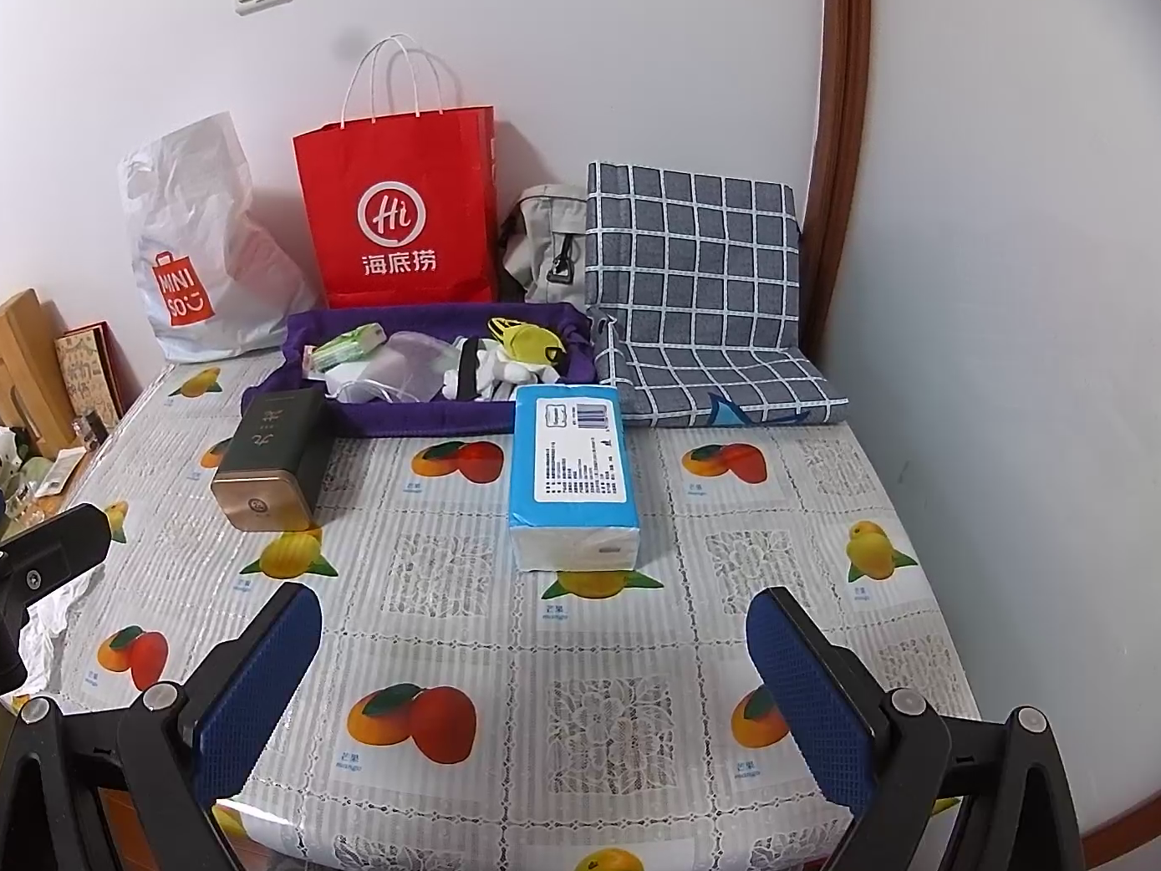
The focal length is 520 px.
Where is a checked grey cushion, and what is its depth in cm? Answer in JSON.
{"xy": [689, 260], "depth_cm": 54.9}
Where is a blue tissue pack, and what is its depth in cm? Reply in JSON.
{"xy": [572, 498], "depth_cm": 35.5}
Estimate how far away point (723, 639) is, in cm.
32.6
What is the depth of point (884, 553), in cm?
36.9
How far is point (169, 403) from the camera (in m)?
0.546
